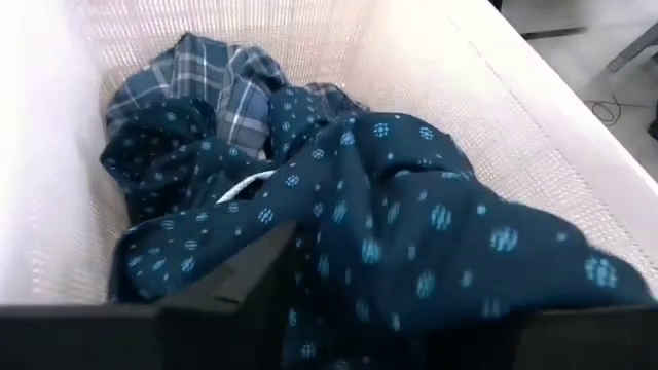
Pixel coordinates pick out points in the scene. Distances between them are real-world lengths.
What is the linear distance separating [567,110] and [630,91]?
2.420 meters

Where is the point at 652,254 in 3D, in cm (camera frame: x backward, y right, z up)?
(-16.8, 16.5, -3.5)

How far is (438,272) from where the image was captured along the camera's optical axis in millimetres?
70

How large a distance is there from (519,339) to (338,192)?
5.4cm

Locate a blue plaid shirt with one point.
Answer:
[217,82]

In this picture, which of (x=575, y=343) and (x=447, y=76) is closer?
(x=575, y=343)

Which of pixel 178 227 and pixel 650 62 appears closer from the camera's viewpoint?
pixel 178 227

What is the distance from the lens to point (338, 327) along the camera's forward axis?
9.3cm

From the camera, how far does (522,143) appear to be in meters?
0.220

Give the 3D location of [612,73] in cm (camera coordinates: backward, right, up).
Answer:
(-197.9, 170.6, 67.7)

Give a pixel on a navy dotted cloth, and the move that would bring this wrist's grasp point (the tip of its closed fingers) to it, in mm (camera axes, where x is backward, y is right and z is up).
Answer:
(339,278), offset (21, -8, -6)

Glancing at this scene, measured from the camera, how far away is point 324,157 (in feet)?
0.352

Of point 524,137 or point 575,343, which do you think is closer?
point 575,343

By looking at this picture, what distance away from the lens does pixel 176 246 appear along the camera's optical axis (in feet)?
0.373

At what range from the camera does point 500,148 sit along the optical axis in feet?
0.773

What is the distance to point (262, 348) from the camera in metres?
0.071

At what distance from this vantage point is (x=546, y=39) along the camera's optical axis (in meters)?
2.047

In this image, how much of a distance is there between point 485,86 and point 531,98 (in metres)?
0.035

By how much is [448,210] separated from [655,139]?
2.411m
